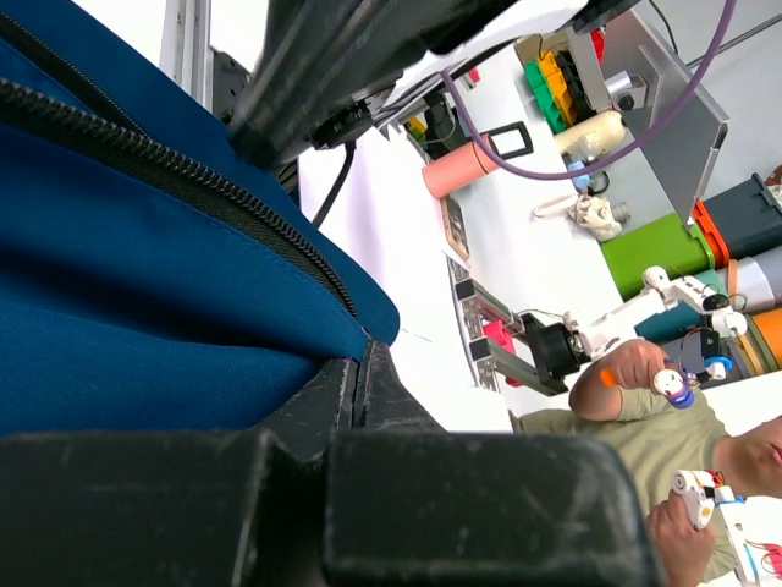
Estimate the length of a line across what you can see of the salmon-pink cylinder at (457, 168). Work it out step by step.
Real size ≈ 6.3 cm
Opposite edges: (449, 153), (466, 184)
Size in the image = √((466 − 449)² + (184 − 153)²) = 35 px
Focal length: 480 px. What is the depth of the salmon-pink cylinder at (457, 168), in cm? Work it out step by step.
Distance from the camera = focal length × real size ÷ size in the image = 480 × 6.3 ÷ 35 = 86.4 cm
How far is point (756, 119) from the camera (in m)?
2.066
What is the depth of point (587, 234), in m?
2.129
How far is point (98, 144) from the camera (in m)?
0.094
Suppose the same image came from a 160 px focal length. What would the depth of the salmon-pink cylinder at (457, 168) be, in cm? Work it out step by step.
Distance from the camera = focal length × real size ÷ size in the image = 160 × 6.3 ÷ 35 = 28.8 cm
